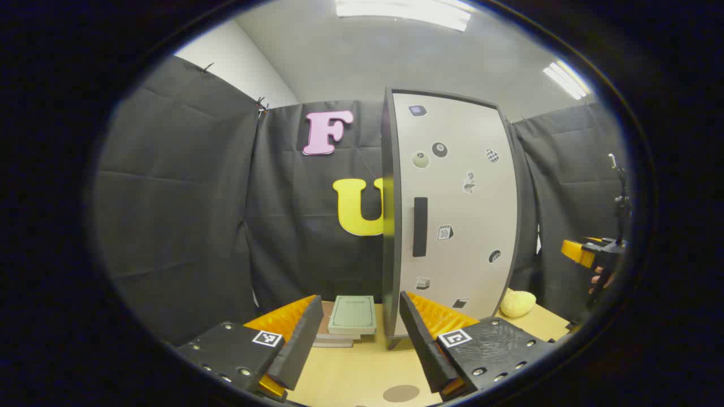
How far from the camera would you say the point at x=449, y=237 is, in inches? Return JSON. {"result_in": 17}
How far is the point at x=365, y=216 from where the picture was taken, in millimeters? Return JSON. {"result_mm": 941}
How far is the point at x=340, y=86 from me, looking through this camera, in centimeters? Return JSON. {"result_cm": 225}
